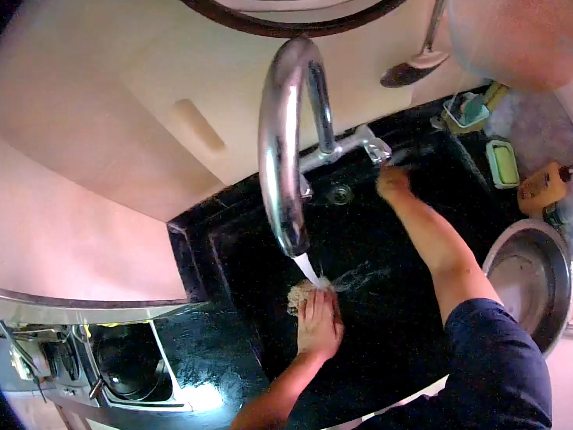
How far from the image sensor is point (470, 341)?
18.6 cm

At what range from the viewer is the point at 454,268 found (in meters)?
0.27

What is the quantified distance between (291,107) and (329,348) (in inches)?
18.59

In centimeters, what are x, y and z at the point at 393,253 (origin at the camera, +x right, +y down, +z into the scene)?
(26.0, 9.6, 53.5)

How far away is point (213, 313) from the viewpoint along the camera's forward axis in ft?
1.66

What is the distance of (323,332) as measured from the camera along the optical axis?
462 mm

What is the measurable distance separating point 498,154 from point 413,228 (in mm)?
335

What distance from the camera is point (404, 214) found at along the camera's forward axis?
1.379 feet

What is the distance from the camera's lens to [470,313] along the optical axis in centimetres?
18.8

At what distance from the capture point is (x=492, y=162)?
40.5 centimetres

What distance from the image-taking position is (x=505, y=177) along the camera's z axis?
1.268 feet

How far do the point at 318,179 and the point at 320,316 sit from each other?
14.44 inches

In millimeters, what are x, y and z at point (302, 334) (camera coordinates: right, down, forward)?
(28, 261, 476)

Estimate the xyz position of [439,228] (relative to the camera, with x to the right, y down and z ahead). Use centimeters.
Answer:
(25.2, 2.3, 33.7)

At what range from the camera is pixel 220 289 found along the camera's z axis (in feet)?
1.69
